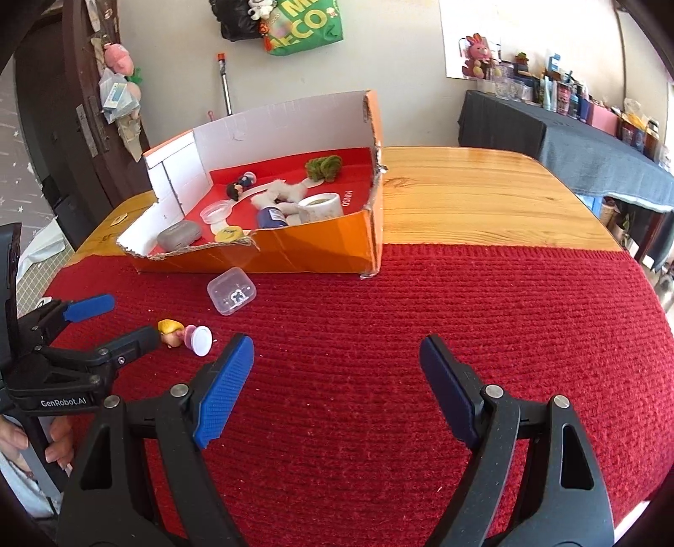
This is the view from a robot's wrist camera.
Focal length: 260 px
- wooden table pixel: x=485, y=202
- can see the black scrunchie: no
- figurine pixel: x=171, y=333
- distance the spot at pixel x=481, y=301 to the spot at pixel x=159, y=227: 35.9 centimetres
